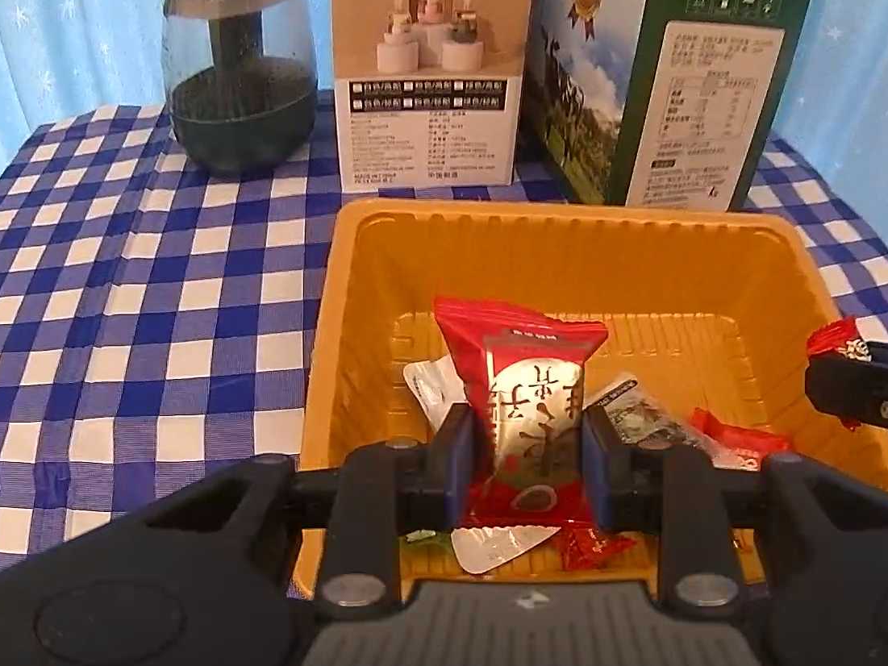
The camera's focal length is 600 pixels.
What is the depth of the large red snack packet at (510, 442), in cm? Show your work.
Real size ≈ 5.9 cm
Edge pixels: (504, 525), (520, 307)
Apparent size = √((520 − 504)² + (525 − 307)²) = 219 px
Distance from the camera = focal length × real size ÷ apparent size = 600 × 5.9 ÷ 219 = 16.2 cm
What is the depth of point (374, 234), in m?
0.319
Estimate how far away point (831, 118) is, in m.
0.747
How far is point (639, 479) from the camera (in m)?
0.096
